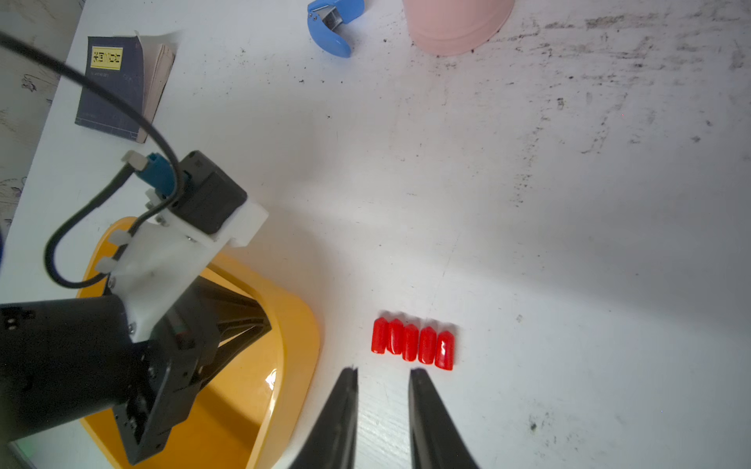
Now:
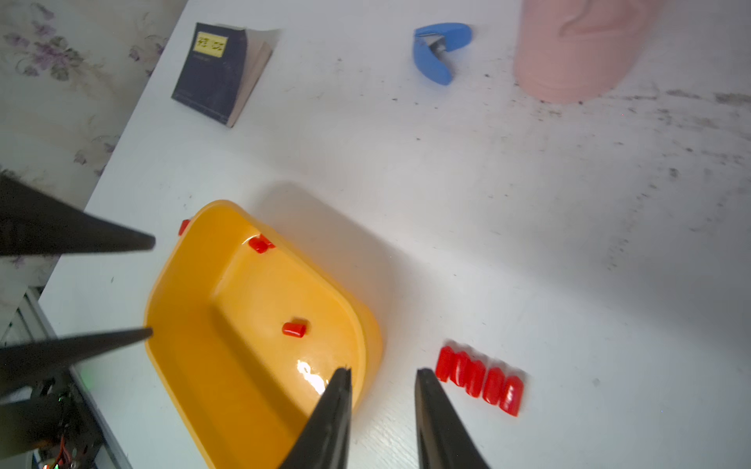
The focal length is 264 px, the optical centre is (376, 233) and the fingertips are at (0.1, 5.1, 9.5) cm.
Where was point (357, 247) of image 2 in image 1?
[282, 238]
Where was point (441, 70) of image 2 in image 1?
[340, 43]
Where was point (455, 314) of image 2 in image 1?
[384, 283]
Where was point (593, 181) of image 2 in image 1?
[492, 124]
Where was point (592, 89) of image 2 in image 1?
[480, 35]
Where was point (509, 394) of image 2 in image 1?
[442, 350]
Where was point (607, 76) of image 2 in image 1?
[490, 18]
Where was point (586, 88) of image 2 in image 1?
[475, 34]
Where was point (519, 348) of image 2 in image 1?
[447, 303]
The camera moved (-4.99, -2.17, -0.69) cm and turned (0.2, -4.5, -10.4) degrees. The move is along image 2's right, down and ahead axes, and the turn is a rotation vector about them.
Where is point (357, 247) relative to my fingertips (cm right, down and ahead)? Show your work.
Match in image 1: (282, 238)
Lens distortion: small
Corrected for the turn = (282, 238) rotated by (-0.2, 4.5, 10.4) degrees = (305, 224)
Disparity in x = 305 − 357 = -52 px
Pixels from centre = 305 − 376 = -71 px
Depth = (focal length × move right − pixels from centre × move ahead) / disparity = (264 × (-4.99) − (-71) × (-0.69)) / (-52) = (-1317.36 − 48.99) / (-52) = -1366.35 / (-52) = 26.3 cm
Right of the camera = (x − centre x) × depth / focal length = (357 − 376) × 26.3 / 264 = -1.9 cm
Down from the camera = (y − centre y) × depth / focal length = (247 − 233) × 26.3 / 264 = 1.4 cm
Offset = (right, down, depth) − fingertips = (-1.9, 1.4, 26.3) − (0.1, 5.1, 9.5) = (-2.0, -3.7, 16.8) cm
Would closing now pinch that exact spot? no
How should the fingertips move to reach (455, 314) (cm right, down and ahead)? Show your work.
Match in image 1: (384, 283)
Lens distortion: small
Corrected for the turn = (384, 283) rotated by (-0.2, 4.5, 10.4) degrees = (395, 287)
Disparity in x = 395 − 455 = -60 px
Pixels from centre = 395 − 376 = 19 px
Depth = (focal length × move right − pixels from centre × move ahead) / disparity = (264 × (-4.99) − 19 × (-0.69)) / (-60) = (-1317.36 − (-13.11)) / (-60) = -1304.25 / (-60) = 21.7 cm
Right of the camera ≈ 6.5 cm
Down from the camera ≈ 6.2 cm
Offset = (right, down, depth) − fingertips = (6.5, 6.2, 21.7) − (0.1, 5.1, 9.5) = (6.4, 1.1, 12.2) cm
Would closing now pinch that exact spot? no
